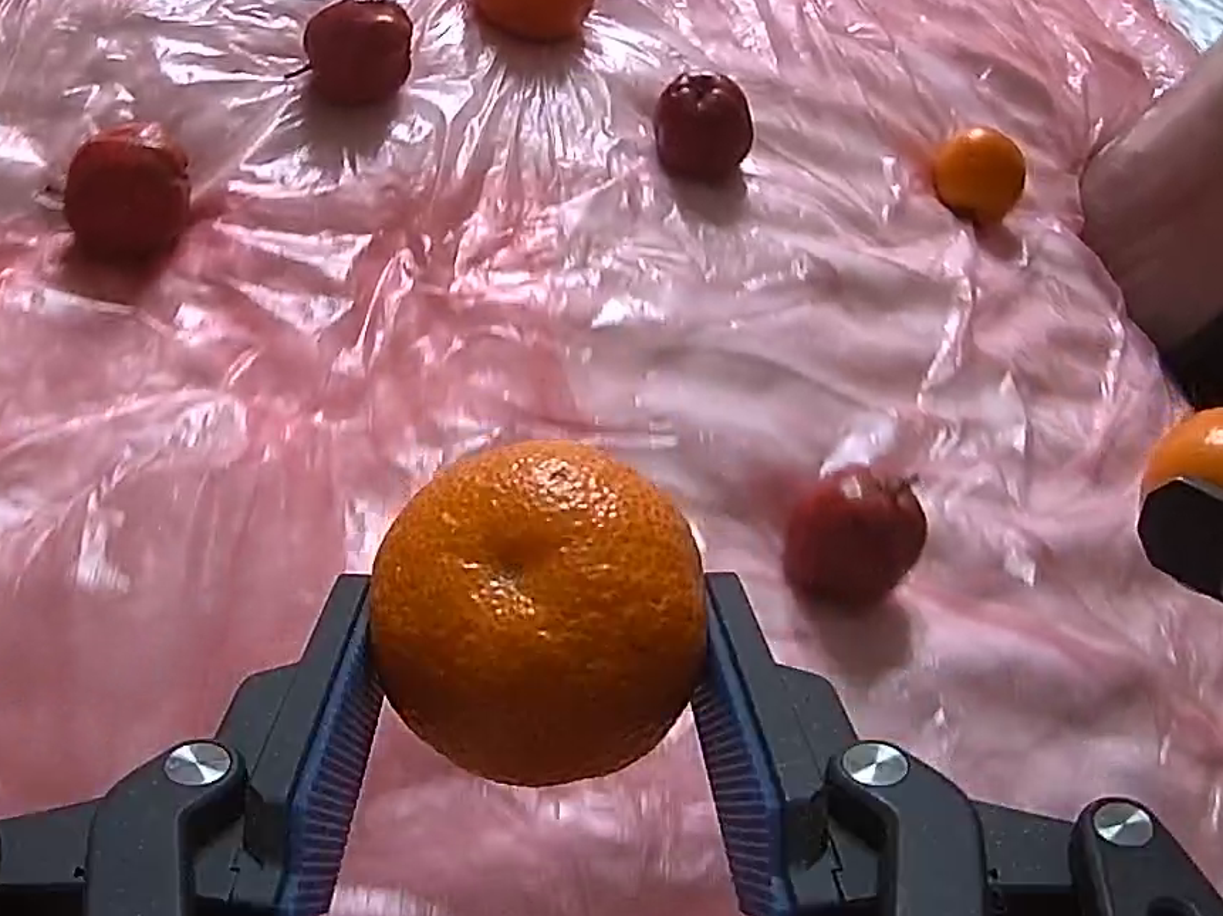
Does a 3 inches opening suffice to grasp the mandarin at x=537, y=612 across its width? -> yes
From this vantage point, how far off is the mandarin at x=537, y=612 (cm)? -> 9.4 centimetres
